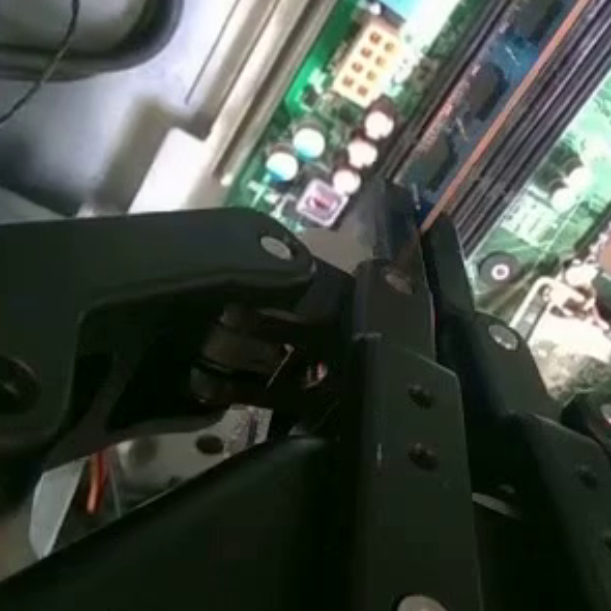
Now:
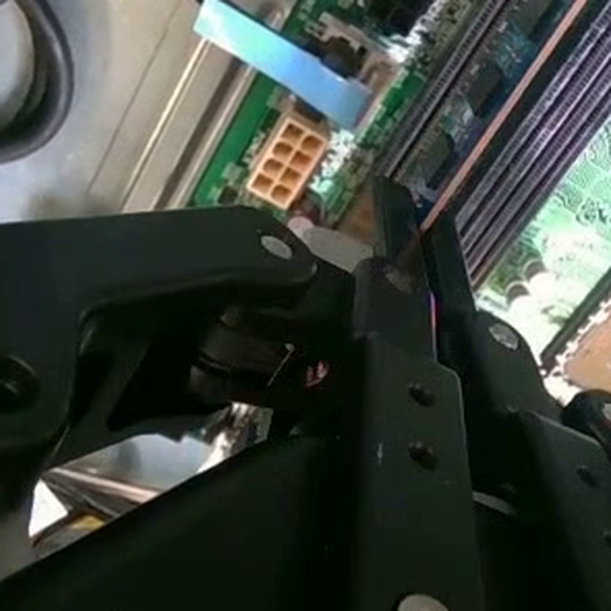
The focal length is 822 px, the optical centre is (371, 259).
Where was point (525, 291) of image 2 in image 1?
[564, 185]
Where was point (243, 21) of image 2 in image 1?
out of view
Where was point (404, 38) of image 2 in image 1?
out of view
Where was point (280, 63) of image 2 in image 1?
out of view
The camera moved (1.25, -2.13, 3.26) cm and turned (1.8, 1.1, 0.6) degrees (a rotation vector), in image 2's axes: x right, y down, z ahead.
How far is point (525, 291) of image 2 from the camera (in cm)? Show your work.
Match in image 1: (564, 185)
Lens distortion: small
Corrected for the turn = (564, 185) rotated by (-1.8, -1.1, -0.6) degrees = (546, 209)
Disparity in y = 209 − 291 = -82 px
Pixels from centre = 209 − 259 = -50 px
Depth = (focal length × move down − pixels from centre × move ahead) ÷ disparity = (822 × (-2.13) − (-50) × 3.26) ÷ (-82) = (-1750.86 − (-163)) ÷ (-82) = -1587.86 ÷ (-82) = 19.4 cm
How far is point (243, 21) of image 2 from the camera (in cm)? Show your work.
Match in image 1: out of view, so can't triangulate
Depth ≈ 15.1 cm
